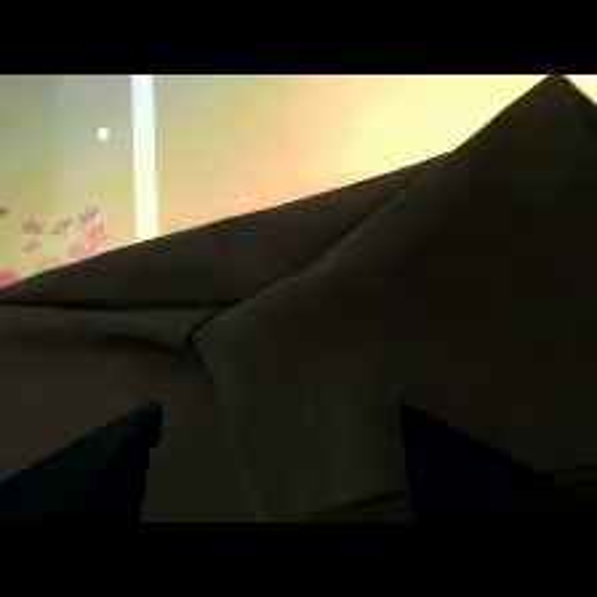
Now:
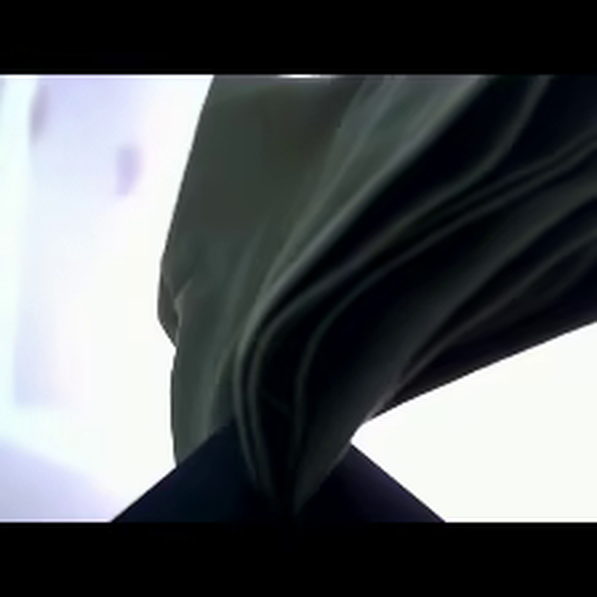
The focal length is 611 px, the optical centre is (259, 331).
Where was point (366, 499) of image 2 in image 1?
on the gripper
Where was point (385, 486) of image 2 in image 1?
on the gripper
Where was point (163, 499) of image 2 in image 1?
on the gripper
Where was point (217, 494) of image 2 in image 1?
on the gripper
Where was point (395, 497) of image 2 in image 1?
on the gripper
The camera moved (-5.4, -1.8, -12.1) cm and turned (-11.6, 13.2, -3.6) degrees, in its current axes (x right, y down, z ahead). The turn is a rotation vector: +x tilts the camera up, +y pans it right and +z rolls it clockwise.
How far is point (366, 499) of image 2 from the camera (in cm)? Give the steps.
Match in image 1: it moves with the camera, so can't triangulate
Depth ~ 10.8 cm
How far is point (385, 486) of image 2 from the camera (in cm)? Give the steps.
Match in image 1: it moves with the camera, so can't triangulate
Depth ~ 11.9 cm
